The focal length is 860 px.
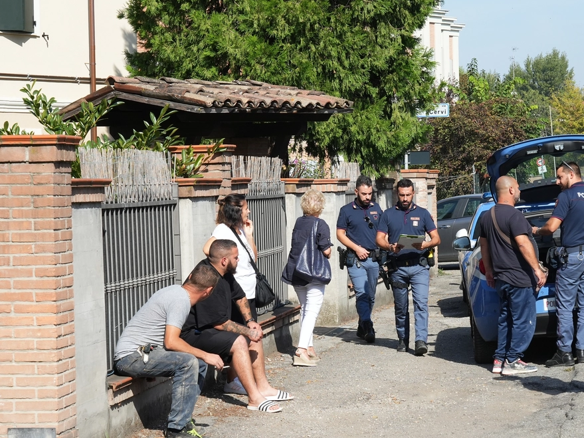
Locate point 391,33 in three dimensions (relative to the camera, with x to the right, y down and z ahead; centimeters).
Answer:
(176, -327, 1514)

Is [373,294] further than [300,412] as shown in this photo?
Yes

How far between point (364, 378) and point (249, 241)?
5.70 ft

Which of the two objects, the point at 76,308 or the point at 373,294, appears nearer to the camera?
the point at 76,308

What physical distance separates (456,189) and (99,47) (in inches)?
607

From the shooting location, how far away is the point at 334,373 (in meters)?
8.63

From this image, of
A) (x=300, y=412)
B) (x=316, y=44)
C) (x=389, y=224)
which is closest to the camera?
(x=300, y=412)

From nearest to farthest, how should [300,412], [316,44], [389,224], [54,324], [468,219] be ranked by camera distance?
[54,324], [300,412], [389,224], [316,44], [468,219]

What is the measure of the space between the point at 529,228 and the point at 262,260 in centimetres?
322

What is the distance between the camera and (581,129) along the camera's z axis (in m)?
67.9

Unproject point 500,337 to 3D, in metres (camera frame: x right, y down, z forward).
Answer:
(2.02, 1.14, 8.24)

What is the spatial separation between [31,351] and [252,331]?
84.0 inches

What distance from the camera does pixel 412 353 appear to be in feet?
31.3

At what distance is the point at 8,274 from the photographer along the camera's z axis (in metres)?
5.46

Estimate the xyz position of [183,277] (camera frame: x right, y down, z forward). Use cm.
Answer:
(-97, 53, 783)

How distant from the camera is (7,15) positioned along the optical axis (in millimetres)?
16041

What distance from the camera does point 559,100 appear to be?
71.3 metres

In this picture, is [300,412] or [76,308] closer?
[76,308]

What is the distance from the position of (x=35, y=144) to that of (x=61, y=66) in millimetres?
12338

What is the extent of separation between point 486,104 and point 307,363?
22575 mm

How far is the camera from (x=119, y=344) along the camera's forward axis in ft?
20.7

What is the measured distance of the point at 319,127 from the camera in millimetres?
14782

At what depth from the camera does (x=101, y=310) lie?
604 centimetres
